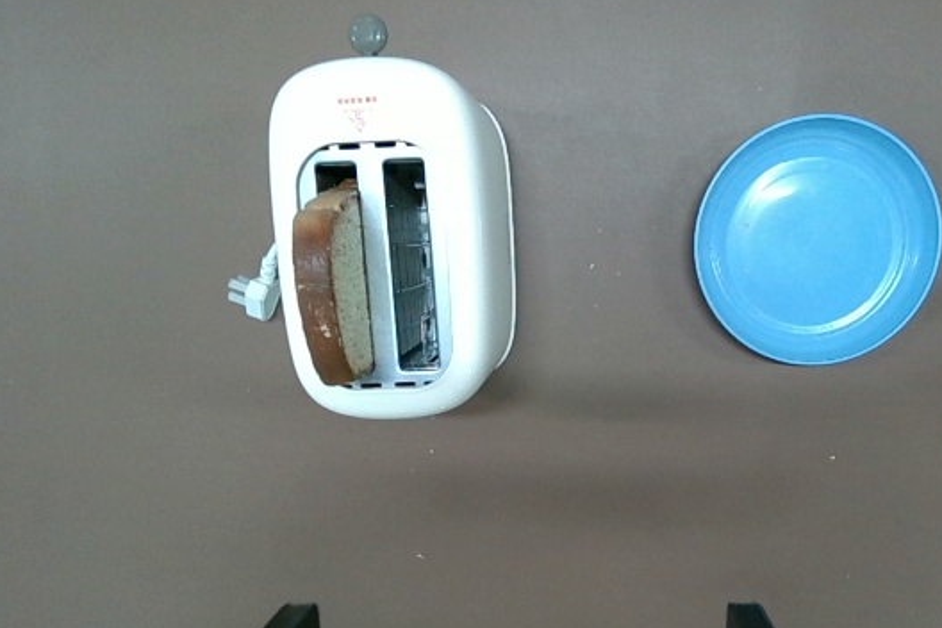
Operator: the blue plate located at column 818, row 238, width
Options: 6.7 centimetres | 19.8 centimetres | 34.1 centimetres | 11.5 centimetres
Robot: 19.8 centimetres
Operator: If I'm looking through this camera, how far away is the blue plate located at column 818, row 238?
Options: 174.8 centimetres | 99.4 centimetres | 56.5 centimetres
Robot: 56.5 centimetres
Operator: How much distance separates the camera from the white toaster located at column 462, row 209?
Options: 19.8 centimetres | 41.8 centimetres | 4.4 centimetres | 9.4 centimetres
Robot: 41.8 centimetres
